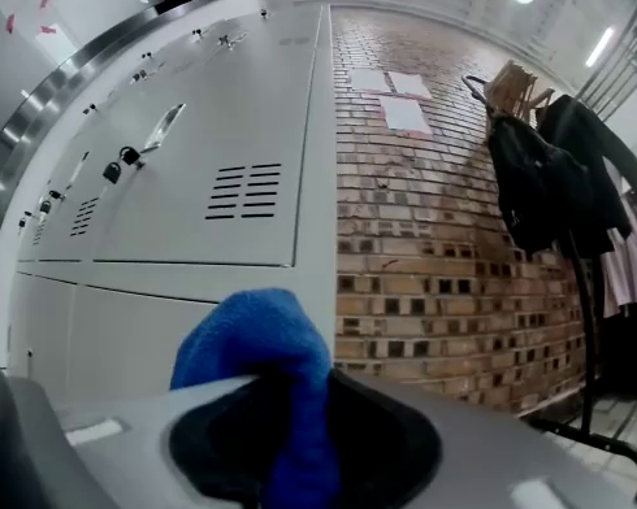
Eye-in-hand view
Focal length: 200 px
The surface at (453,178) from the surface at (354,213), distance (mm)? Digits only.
473

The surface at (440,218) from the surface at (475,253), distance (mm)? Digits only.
175

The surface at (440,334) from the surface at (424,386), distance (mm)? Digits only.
159

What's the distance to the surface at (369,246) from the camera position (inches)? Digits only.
24.1

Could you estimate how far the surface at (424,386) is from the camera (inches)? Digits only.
18.0

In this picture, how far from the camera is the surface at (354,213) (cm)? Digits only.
65.7

